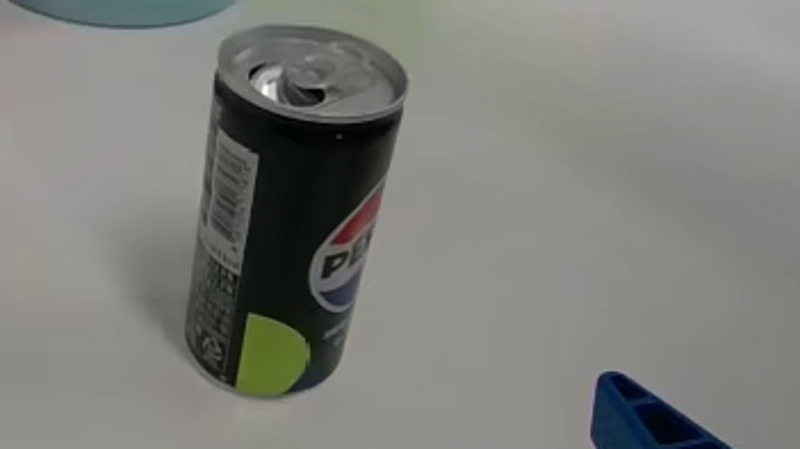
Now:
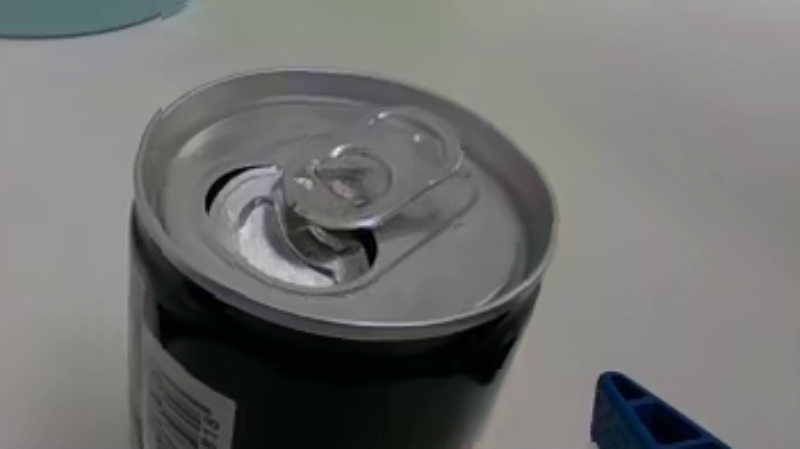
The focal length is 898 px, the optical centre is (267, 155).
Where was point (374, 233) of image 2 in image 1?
[324, 91]
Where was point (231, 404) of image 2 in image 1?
[256, 157]
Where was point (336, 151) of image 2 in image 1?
[309, 58]
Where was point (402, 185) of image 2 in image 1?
[339, 72]
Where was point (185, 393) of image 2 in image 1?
[236, 156]
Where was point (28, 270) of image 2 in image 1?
[121, 167]
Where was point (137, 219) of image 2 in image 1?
[219, 78]
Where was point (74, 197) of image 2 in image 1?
[149, 128]
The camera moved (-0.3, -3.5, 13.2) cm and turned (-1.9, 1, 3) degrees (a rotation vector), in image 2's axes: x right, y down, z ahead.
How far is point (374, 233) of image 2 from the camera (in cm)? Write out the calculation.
Same point in image 1: (324, 91)
Lens distortion: small
Corrected for the turn = (324, 91) rotated by (1.9, -1, -3) degrees = (304, 59)
Parallax in y = 59 - 233 = -174 px
Pixels from centre = 59 - 155 = -96 px
Depth = (focal length · move down - pixels from centre · move ahead) / parallax = (898 · (-3.5) - (-96) · 13.2) / (-174) = (-3143 - (-1267.2)) / (-174) = -1875.8 / (-174) = 10.8 cm
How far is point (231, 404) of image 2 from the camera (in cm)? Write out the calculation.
Same point in image 1: (256, 157)
Lens distortion: small
Corrected for the turn = (256, 157) rotated by (1.9, -1, -3) degrees = (240, 128)
Parallax in y = 128 - 404 = -276 px
Pixels from centre = 128 - 155 = -27 px
Depth = (focal length · move down - pixels from centre · move ahead) / parallax = (898 · (-3.5) - (-27) · 13.2) / (-276) = (-3143 - (-356.4)) / (-276) = -2786.6 / (-276) = 10.1 cm
